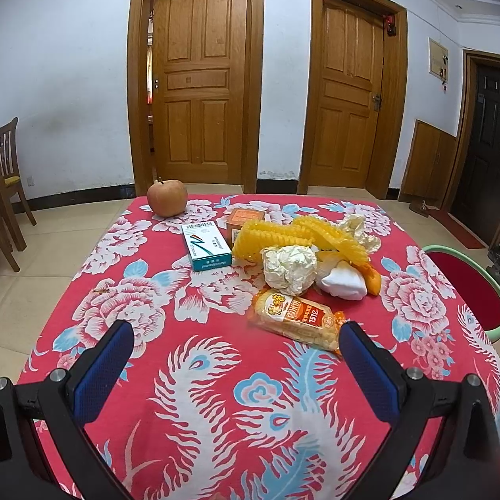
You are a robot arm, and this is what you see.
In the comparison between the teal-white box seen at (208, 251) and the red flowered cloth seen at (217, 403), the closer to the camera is the red flowered cloth.
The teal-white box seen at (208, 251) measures 4.9 centimeters across.
